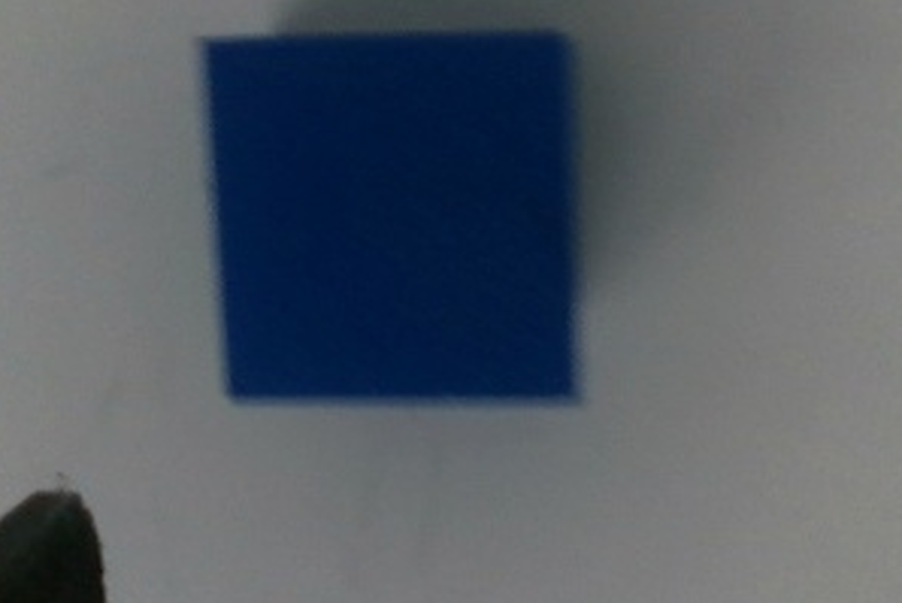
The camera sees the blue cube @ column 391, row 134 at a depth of 185 mm.
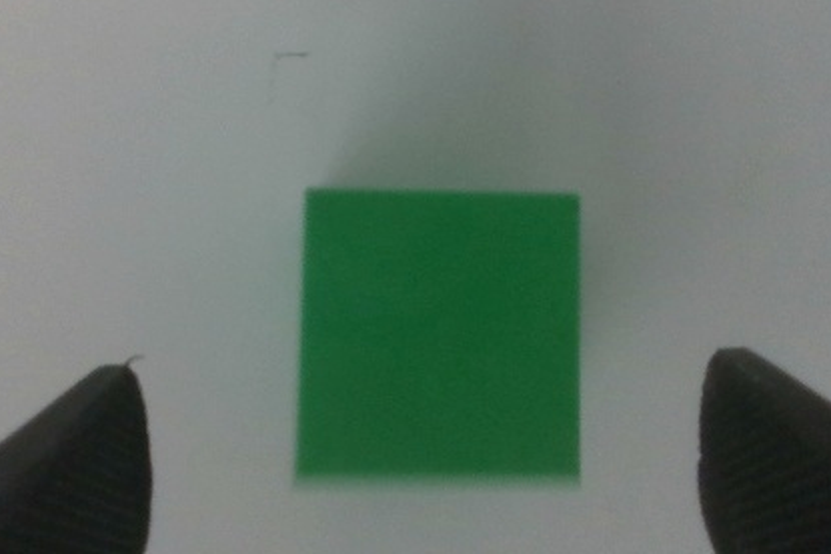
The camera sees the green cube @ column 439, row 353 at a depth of 150 mm.
